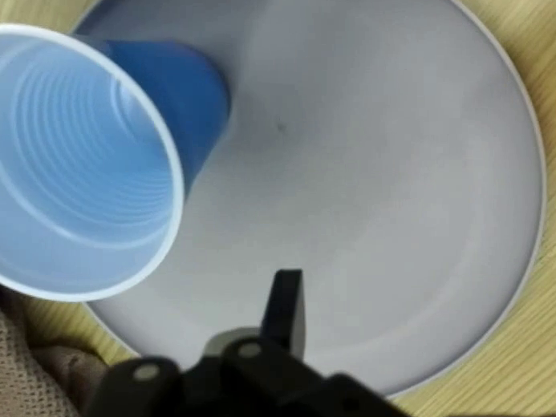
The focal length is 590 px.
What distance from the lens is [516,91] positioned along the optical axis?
0.27m

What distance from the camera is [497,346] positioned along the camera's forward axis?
33.8 cm

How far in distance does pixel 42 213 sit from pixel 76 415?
0.562ft

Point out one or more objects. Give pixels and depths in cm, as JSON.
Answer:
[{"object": "round grey plate", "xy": [378, 151], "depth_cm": 29.8}, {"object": "blue cup", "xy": [187, 95], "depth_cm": 23.0}]

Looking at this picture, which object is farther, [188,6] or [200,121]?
[188,6]

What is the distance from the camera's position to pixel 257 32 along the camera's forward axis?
28.6 centimetres

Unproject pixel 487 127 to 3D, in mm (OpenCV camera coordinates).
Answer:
(103, -40, 280)

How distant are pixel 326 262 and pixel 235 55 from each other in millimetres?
121

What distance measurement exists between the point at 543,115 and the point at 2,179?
24.3cm

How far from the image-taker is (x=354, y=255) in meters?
0.32

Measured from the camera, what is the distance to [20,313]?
0.37 metres

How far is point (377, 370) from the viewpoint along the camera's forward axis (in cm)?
34.7

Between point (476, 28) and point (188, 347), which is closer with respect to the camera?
point (476, 28)

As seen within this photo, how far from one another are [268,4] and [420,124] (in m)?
0.09

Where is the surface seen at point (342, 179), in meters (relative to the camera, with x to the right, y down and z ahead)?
(0.035, -0.015, 0.308)

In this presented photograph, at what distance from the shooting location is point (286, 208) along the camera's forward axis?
32.0 centimetres

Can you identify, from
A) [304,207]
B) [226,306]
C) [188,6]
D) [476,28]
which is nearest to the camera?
[476,28]

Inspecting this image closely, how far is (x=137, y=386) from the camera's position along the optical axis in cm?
10.5
